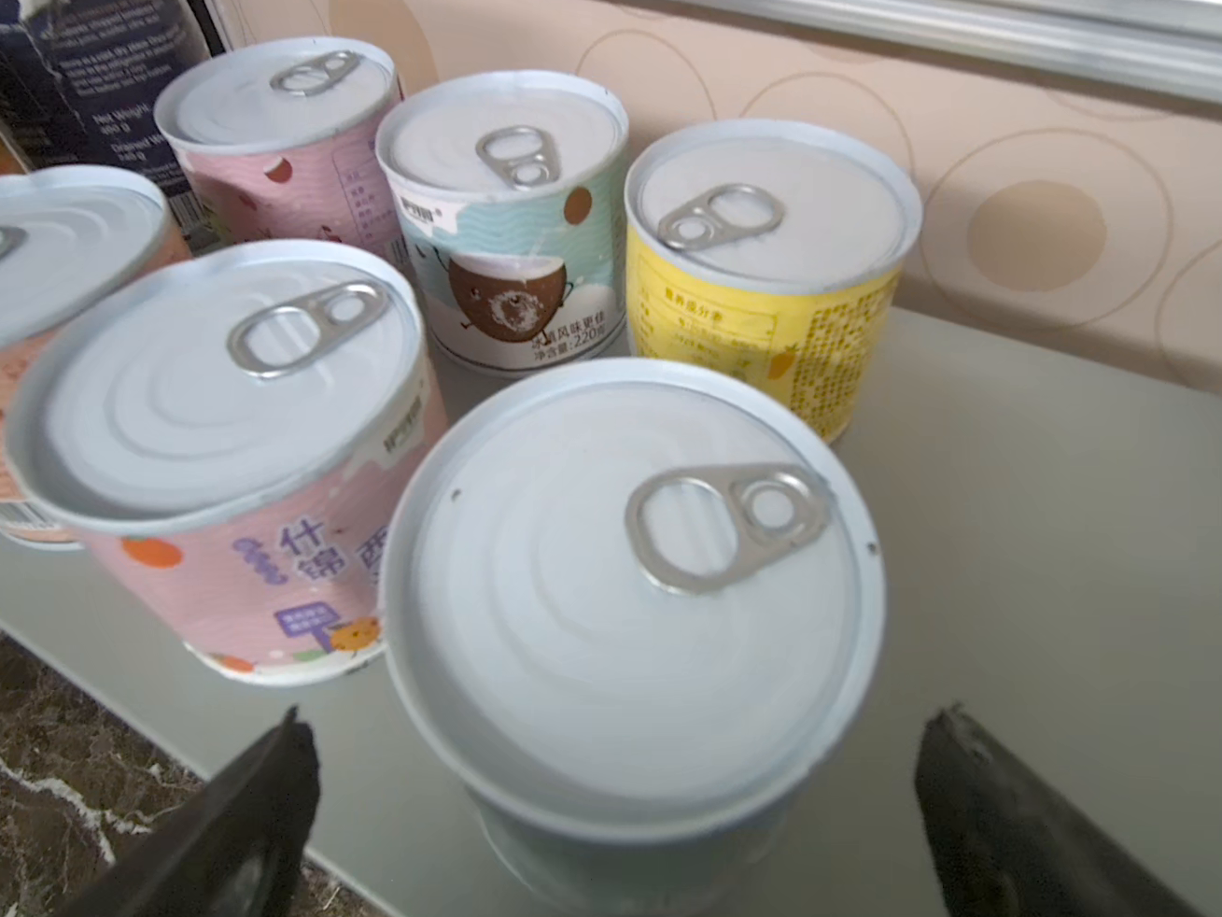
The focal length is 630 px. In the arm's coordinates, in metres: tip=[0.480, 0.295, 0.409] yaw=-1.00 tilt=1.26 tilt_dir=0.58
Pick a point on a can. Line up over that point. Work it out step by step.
Can: pixel (627, 614)
Where the gripper would land: (614, 749)
Offset right in the image ≈ 0.002 m
Offset up in the image ≈ 0.011 m
Image right, in the arm's axes = (cos(yaw), sin(yaw)) = (cos(-1.00), sin(-1.00)) = (0.540, -0.841)
Image up, in the arm's axes = (-sin(yaw), cos(yaw)) = (0.841, 0.540)
Move = offset right × image right + offset up × image up = 0.002 × (0.540, -0.841) + 0.011 × (0.841, 0.540) = (0.010, 0.004) m
Goal = tip + move = (0.480, 0.295) + (0.010, 0.004) = (0.490, 0.299) m
Length of the move = √(0.010² + 0.004²) = 0.011 m
Lined up to begin with (within 0.02 m)? 0.011 < 0.02, so yes
